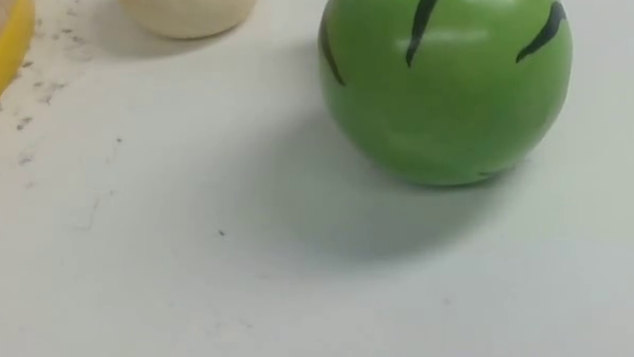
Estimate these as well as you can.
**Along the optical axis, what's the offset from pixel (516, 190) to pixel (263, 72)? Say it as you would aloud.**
Six centimetres

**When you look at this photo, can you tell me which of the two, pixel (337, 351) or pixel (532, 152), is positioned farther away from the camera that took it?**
Pixel (532, 152)

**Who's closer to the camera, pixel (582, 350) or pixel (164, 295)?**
Pixel (582, 350)

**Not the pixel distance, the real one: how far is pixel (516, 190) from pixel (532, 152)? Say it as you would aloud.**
Two centimetres

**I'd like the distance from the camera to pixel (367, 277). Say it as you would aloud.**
Twenty-eight centimetres

